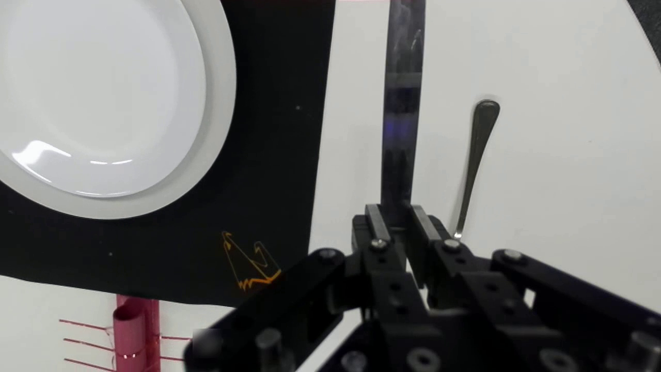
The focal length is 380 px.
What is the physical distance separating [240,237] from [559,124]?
280 millimetres

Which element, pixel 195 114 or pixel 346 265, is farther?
pixel 195 114

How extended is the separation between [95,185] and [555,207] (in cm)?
38.0

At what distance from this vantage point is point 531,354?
7.6 cm

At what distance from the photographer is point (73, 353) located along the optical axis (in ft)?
1.303

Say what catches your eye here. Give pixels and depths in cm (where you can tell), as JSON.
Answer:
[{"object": "placemat", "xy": [281, 129], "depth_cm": 30.5}, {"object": "fork", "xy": [476, 149], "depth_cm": 30.5}, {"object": "knife", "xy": [402, 110]}]

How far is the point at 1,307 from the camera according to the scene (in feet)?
1.249

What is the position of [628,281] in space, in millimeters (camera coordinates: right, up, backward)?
(268, -86, -344)

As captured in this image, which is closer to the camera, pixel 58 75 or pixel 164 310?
pixel 58 75

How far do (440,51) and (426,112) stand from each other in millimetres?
46

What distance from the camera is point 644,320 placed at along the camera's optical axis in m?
0.097

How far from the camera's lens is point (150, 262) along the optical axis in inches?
13.86

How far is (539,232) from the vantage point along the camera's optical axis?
0.329 metres

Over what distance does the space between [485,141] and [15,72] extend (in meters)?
0.367

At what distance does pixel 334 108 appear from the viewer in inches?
11.75

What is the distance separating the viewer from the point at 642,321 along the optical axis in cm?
9.7

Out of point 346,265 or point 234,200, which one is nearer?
point 346,265

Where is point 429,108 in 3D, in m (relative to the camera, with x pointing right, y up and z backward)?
(0.077, 0.062, -0.297)
